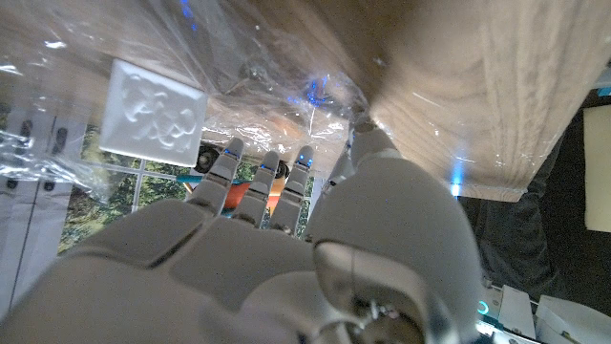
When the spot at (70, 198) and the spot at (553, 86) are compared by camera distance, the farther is the spot at (70, 198).
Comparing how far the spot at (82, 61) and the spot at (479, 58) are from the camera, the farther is the spot at (82, 61).
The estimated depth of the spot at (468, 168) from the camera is 25 centimetres.
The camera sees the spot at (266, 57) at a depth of 10 centimetres.
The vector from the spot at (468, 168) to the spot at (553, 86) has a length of 18 centimetres.
